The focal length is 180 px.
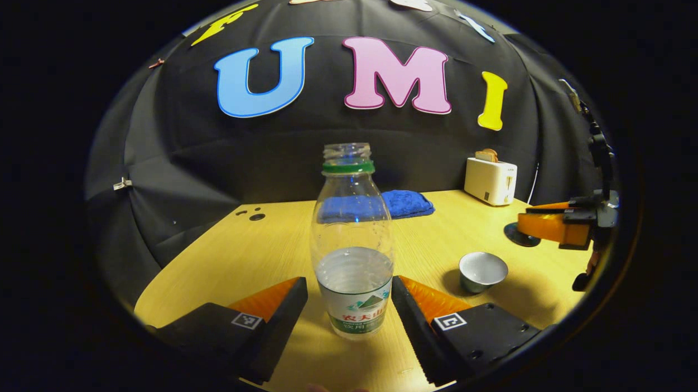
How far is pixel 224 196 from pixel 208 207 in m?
0.087

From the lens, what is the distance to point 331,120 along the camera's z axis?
44.6 centimetres

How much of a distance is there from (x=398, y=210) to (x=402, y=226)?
2.14 inches

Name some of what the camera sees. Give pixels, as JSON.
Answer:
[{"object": "water bottle", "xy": [352, 256]}, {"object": "teacup", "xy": [482, 271]}]

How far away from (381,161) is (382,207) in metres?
0.433

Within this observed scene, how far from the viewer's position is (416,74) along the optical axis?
38.4 cm

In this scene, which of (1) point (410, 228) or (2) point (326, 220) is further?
(1) point (410, 228)

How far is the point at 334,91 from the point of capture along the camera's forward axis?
403mm

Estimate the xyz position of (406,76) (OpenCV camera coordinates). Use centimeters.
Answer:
(16.4, -39.4, 38.5)

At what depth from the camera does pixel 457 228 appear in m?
0.346

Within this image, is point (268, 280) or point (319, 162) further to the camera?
point (319, 162)

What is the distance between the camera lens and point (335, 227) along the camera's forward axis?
10.6 cm

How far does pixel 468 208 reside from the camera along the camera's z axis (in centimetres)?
44.3

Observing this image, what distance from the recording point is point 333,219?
10.6cm

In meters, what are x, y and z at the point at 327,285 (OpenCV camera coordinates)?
(-0.016, 0.072, 0.112)

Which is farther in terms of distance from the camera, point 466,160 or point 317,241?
point 466,160

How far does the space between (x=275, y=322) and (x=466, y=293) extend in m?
0.241

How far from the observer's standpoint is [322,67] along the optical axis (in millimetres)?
361
